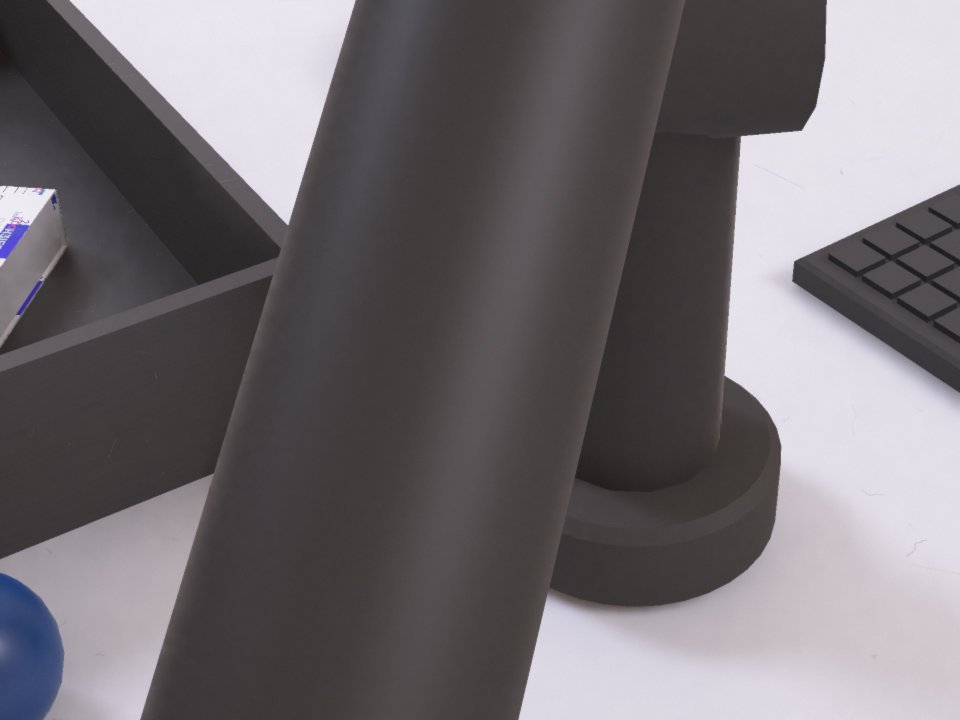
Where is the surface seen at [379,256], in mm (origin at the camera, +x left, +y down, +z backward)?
(16, -16, -264)

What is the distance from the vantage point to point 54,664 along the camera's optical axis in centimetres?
49.7

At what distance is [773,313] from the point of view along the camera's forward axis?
0.675 m

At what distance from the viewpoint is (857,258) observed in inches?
26.54

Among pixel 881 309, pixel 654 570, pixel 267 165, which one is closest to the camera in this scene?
pixel 654 570

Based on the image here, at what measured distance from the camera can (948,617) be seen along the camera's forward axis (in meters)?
0.542

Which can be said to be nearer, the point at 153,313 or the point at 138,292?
the point at 153,313

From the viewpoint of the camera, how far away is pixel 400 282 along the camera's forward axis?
0.860 ft

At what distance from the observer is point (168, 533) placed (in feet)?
1.923

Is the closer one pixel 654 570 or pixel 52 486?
pixel 654 570

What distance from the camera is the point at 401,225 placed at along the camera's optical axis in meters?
0.265

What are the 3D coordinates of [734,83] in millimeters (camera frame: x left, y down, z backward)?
(-67, -73, -446)

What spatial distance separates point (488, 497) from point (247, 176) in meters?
0.538

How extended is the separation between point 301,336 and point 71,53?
525 mm

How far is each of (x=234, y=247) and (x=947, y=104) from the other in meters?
0.366

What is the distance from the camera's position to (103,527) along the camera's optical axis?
0.590 metres

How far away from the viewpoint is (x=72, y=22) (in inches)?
28.99

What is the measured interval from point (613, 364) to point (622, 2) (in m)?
0.236

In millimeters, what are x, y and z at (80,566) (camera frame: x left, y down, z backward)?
(137, 71, -575)

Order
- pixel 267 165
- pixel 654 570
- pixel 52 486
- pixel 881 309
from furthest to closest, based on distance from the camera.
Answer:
1. pixel 267 165
2. pixel 881 309
3. pixel 52 486
4. pixel 654 570

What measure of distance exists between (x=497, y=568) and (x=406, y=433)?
0.025m

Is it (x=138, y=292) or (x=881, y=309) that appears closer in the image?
(x=881, y=309)

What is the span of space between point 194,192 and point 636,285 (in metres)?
0.232
